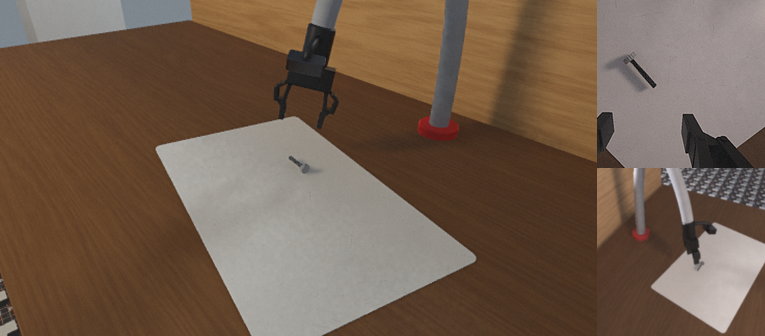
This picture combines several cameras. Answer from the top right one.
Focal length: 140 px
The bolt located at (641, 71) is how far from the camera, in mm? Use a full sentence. Relative to the camera, the bolt located at (641, 71) sits at a depth of 182 mm.
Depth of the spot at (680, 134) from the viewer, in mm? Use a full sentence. From the look of it, the spot at (680, 134) is 234 mm from the camera.
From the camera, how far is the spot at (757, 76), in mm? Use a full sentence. The camera sees the spot at (757, 76) at a depth of 263 mm.
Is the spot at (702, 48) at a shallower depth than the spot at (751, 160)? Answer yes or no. Yes.
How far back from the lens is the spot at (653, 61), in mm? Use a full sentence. From the viewpoint of this photo, the spot at (653, 61) is 198 mm away.
